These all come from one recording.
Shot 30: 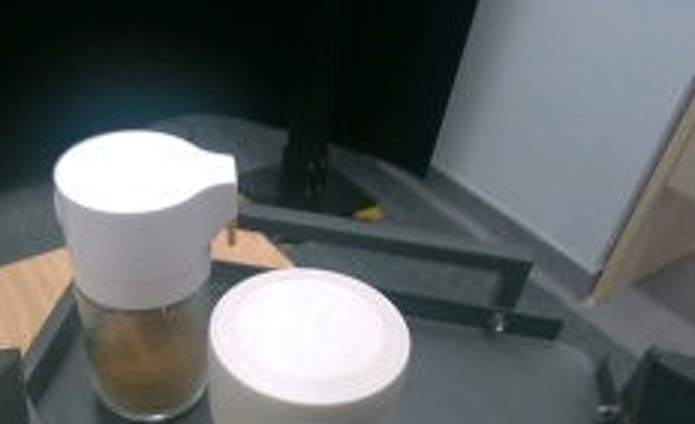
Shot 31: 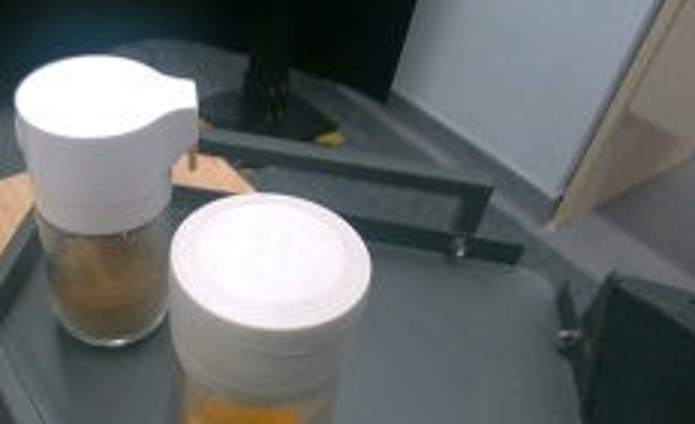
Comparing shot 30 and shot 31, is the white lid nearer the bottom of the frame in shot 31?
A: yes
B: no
B
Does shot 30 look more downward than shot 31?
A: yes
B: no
B
